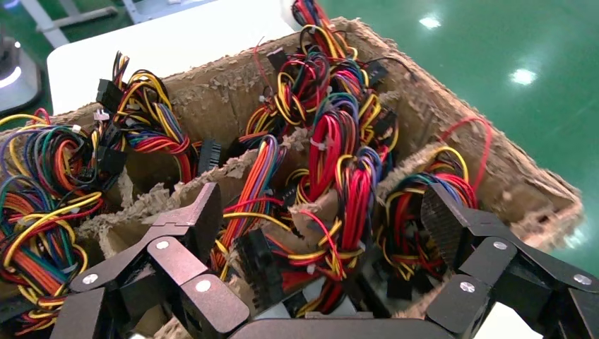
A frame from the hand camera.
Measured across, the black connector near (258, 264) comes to 2.4 cm.
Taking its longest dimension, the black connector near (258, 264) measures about 5.5 cm.
